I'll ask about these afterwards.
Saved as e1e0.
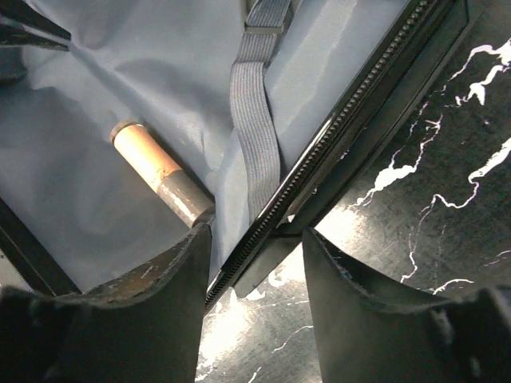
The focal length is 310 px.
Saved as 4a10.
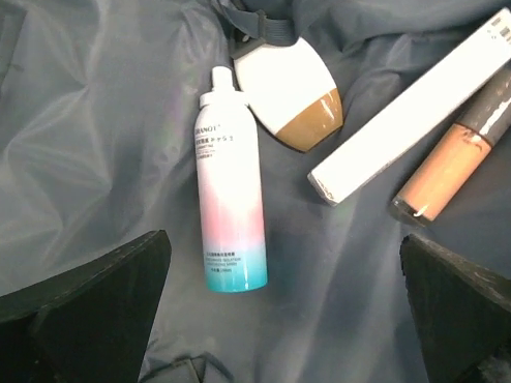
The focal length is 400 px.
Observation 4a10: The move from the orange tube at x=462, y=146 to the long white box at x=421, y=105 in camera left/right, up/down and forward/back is 3.5 cm left, 2.3 cm up and 2.2 cm back.
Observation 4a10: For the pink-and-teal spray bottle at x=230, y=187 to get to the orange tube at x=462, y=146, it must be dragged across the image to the right.
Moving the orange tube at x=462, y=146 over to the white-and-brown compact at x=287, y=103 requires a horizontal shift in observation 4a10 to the left.
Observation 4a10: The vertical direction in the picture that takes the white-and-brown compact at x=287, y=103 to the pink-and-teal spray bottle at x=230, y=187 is down.
